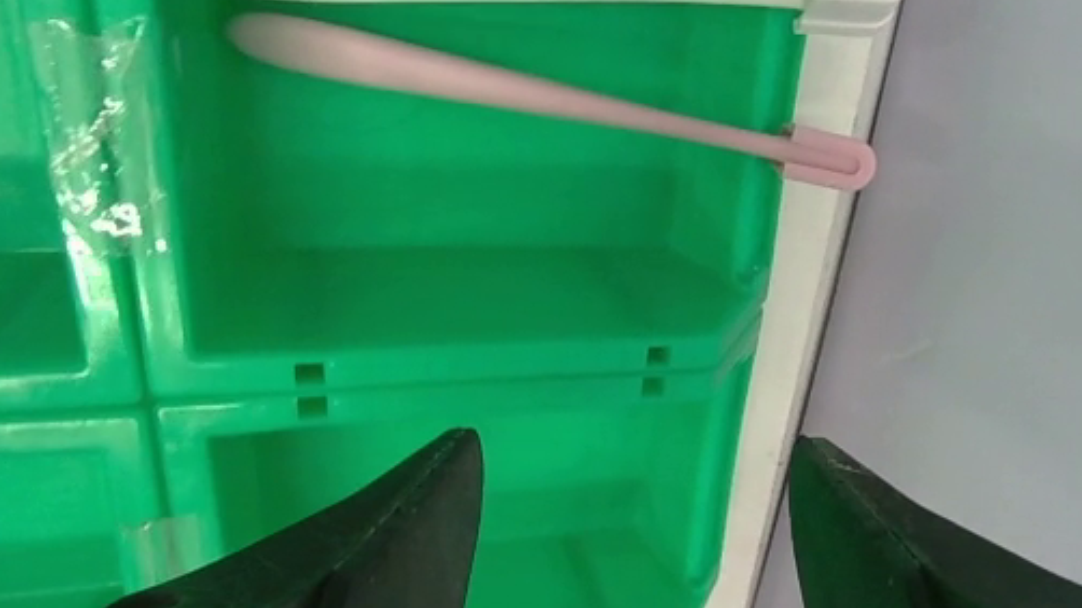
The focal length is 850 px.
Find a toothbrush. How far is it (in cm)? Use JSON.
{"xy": [300, 44], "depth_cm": 22.8}
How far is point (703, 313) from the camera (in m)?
0.25
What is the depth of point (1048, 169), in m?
0.28
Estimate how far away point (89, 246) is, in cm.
17.2
